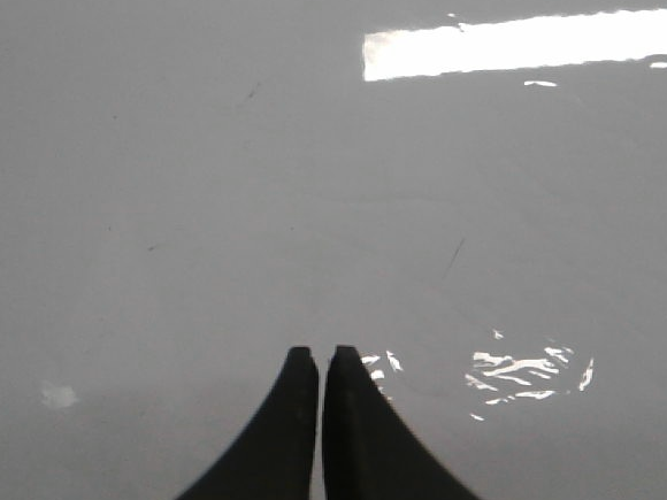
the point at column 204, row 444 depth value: 7.4 in
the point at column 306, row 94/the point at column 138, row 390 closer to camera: the point at column 138, row 390
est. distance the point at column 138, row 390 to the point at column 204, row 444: 1.1 in
